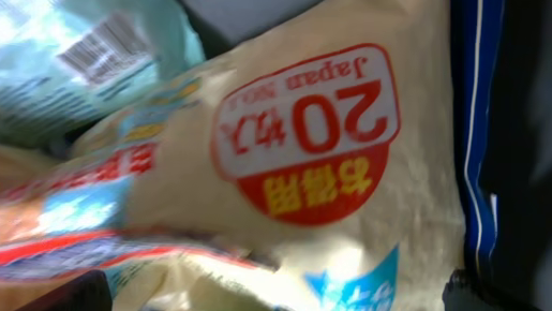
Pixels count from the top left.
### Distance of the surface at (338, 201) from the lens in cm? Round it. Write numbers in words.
Eight centimetres

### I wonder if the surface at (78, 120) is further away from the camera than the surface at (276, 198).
Yes

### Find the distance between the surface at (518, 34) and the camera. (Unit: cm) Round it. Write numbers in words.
Eight centimetres

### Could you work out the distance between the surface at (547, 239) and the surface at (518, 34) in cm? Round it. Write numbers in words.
Six centimetres

